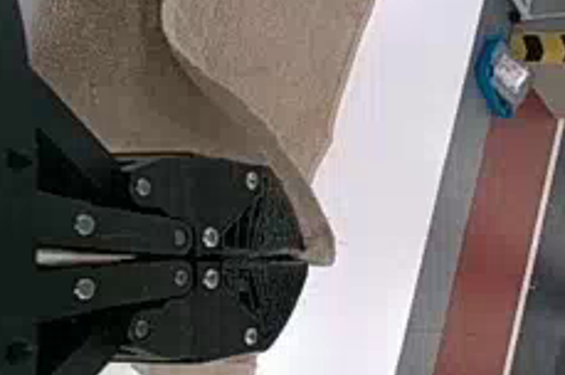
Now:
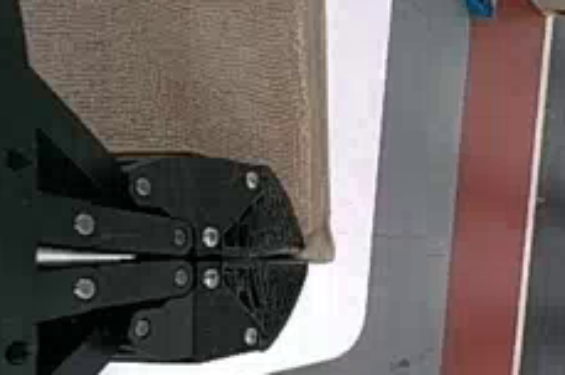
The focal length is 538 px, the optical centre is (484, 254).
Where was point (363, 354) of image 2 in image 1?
out of view
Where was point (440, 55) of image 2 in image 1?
[459, 147]
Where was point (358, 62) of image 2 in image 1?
[415, 199]
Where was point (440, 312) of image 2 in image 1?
out of view
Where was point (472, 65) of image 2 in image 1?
[486, 158]
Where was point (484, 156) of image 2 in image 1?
[486, 242]
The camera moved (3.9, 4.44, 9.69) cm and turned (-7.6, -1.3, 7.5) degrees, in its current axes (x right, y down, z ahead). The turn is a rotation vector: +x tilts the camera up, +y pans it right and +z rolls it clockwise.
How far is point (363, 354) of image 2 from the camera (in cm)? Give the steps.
Same point in image 1: out of view, so can't triangulate
Estimated depth: about 180.1 cm
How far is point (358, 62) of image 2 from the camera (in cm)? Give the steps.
Same point in image 1: (415, 199)
Lens distortion: small
With the camera's turn undone = (415, 199) rotated by (7.6, 1.3, -7.5) degrees = (415, 135)
Shift in y = 135 - 62 = 73 px
Pixels from centre = 135 - 254 = -119 px
Depth = (focal length * move down - pixels from centre * move ahead) / shift = (538 * 4.44 - (-119) * 9.69) / 73 = (2388.72 - (-1153.11)) / 73 = 3541.83 / 73 = 48.5 cm
